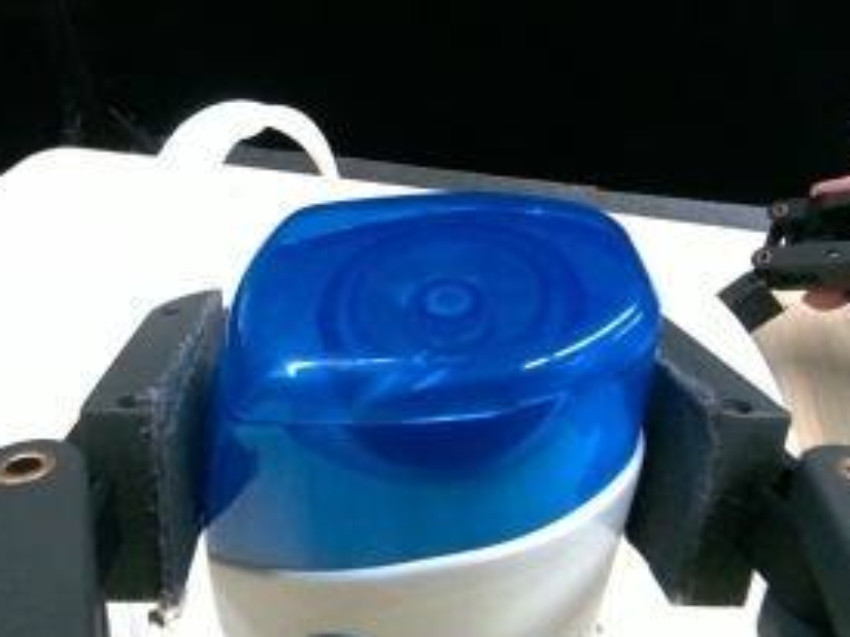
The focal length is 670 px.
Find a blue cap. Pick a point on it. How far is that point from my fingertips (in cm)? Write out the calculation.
Where the fingertips would meet: at (397, 341), depth ~ 11.4 cm
Blue cap: at (443, 332), depth ~ 7.1 cm
Ahead = object depth - fingertip depth = 7.1 - 11.4 = -4.3 cm
Right of the fingertips ~ 0.1 cm
Down from the fingertips ~ -0.4 cm
Total distance = sqrt(ahead**2 + right**2 + down**2) = sqrt((-4.3)**2 + 0.1**2 + (-0.4)**2) = 4.3 cm
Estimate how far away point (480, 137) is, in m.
1.22
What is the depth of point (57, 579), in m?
0.05
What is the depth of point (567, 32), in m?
1.06
